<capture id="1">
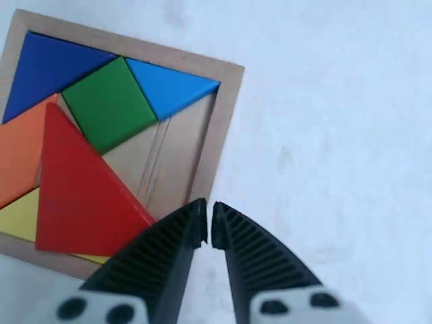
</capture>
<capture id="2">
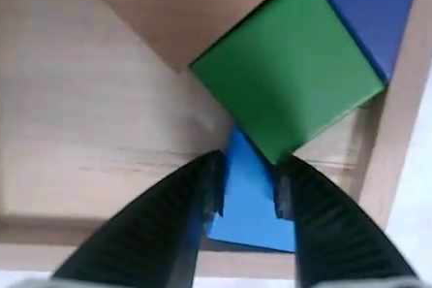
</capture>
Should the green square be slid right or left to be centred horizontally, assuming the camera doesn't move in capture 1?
right
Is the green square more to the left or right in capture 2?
right
